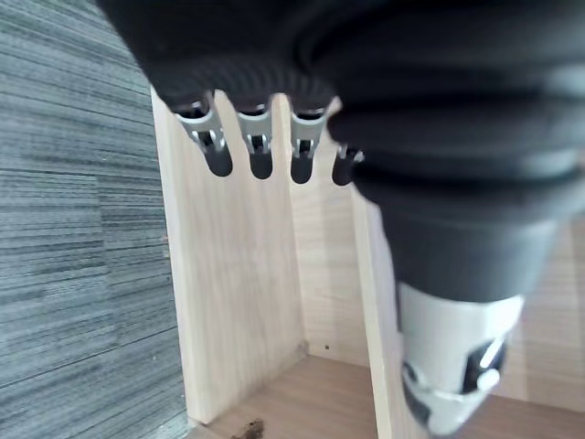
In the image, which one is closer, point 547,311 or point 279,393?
point 547,311

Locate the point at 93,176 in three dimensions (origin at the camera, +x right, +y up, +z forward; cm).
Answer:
(-36.2, 8.7, 48.9)

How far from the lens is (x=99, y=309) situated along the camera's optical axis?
480 mm

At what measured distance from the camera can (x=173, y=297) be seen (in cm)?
58.2

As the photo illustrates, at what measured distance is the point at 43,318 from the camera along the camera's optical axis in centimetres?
42.1

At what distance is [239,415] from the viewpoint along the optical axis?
1.848 ft

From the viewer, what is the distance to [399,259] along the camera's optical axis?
2.69 inches

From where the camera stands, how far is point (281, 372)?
2.272ft

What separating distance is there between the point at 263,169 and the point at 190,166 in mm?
428

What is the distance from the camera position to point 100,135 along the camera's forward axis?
0.501 meters

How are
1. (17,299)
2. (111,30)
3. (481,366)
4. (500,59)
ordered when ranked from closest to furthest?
1. (500,59)
2. (481,366)
3. (17,299)
4. (111,30)

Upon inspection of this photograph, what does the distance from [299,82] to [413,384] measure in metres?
0.087

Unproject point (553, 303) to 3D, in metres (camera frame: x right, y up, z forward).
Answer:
(0.423, -0.129, 0.452)

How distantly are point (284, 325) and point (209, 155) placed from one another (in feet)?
2.159

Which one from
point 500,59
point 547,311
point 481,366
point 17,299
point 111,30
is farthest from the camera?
point 111,30

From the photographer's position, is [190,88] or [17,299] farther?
[17,299]

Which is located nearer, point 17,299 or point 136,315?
point 17,299

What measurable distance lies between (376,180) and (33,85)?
60.6 cm

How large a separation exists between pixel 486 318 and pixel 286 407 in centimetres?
61.8

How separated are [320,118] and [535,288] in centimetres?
52.6

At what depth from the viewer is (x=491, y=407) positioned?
19.59 inches

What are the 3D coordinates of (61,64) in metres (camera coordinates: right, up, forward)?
(-0.398, 0.270, 0.461)

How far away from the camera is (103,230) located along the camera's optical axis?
0.495m
